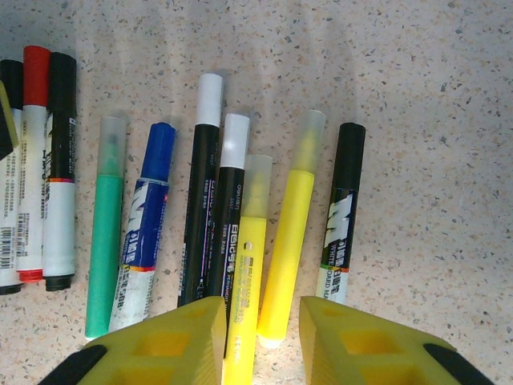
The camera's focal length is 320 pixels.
The side of the image the black cap at 351,134 must move toward to reach the blue cap at 161,139 is the left.
Toward the red cap at 36,56, the blue cap at 161,139 must move in the image in this vertical direction: up.
Moving the yellow highlighter at 273,322 over to the black cap at 351,134 requires a horizontal shift in the frame to the right.
